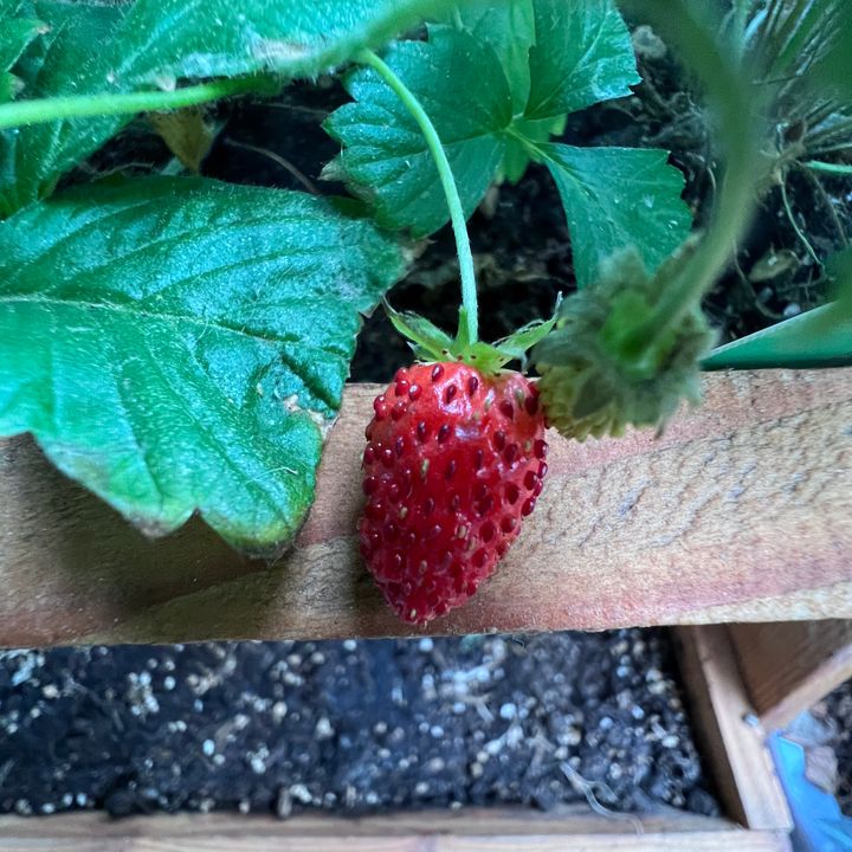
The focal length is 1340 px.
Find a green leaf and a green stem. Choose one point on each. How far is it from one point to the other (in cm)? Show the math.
Green leaf: at (401, 142), depth ≈ 15.2 cm
Green stem: at (446, 187), depth ≈ 14.0 cm
Gap across the image ≈ 0.9 cm
Depth gap = 15.2 − 14.0 = 1.2 cm
Distance = √(gap across the image² + depth gap²) = √(0.9² + 1.2²) = 1.5 cm
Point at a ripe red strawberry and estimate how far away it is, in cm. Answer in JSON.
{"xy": [447, 483], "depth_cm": 12.9}
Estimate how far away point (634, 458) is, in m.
0.144
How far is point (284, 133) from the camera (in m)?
0.187
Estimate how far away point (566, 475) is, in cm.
14.3
